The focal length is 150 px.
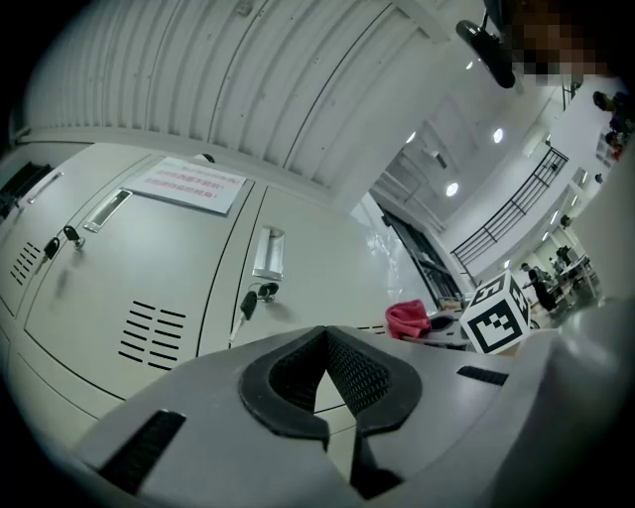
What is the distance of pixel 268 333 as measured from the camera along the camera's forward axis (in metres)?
0.153

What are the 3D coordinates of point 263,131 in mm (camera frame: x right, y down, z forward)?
(-476, -1003, 993)

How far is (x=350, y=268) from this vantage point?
0.304m

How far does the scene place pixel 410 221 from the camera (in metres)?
3.957

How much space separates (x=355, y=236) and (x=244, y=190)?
297mm

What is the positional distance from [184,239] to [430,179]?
493.2 centimetres

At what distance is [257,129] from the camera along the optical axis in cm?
97.4

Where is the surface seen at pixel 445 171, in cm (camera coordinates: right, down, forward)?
(345.9, -225.9, 312.1)

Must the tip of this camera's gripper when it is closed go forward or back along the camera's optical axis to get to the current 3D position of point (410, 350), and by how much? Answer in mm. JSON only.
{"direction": "back", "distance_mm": 43}

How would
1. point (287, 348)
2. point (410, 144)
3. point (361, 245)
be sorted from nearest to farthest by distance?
point (287, 348) < point (361, 245) < point (410, 144)

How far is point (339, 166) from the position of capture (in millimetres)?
1283

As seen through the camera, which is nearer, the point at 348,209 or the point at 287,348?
the point at 287,348

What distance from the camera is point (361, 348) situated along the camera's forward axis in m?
0.073

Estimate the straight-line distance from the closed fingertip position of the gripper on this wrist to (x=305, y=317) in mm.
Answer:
91

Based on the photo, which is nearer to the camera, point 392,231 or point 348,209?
point 348,209

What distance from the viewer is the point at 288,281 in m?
0.212

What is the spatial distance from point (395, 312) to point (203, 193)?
1.337ft

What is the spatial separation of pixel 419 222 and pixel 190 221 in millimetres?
5024

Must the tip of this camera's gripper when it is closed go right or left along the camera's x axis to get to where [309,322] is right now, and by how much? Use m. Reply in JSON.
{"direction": "left", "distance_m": 0.024}

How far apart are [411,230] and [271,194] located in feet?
15.016

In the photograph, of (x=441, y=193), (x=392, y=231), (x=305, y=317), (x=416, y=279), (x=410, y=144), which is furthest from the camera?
(x=441, y=193)

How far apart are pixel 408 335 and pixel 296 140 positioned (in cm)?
144.5

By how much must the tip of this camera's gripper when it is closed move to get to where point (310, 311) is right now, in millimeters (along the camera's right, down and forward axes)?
(-23, 28, 89)

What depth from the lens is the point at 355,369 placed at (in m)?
0.071

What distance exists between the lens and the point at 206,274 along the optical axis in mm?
155

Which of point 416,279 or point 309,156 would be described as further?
point 309,156

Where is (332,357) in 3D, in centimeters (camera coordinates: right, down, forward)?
(0.8, 7.3, 9.1)
